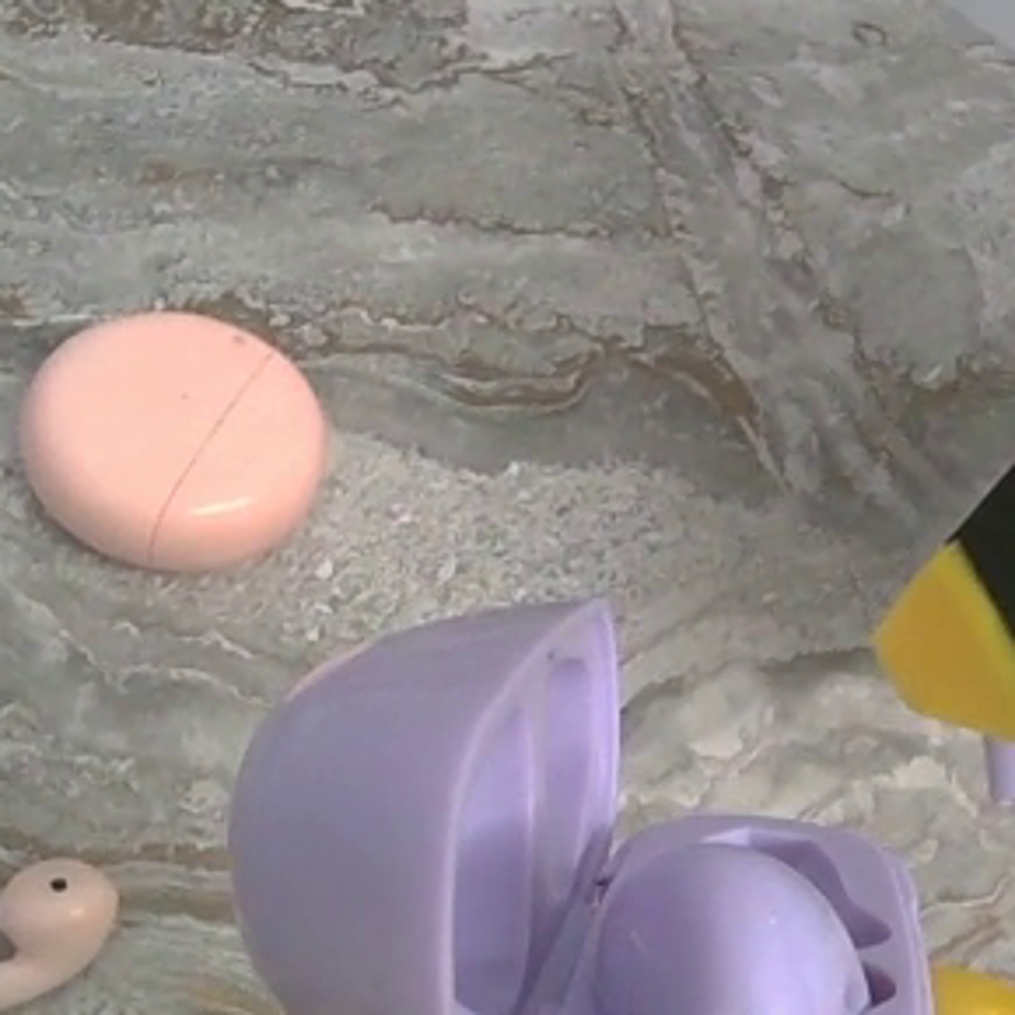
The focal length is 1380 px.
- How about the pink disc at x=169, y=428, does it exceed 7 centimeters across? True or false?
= False
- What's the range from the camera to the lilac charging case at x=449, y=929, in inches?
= 2.3
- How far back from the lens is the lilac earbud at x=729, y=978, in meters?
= 0.061
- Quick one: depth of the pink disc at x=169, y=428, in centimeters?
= 22.6
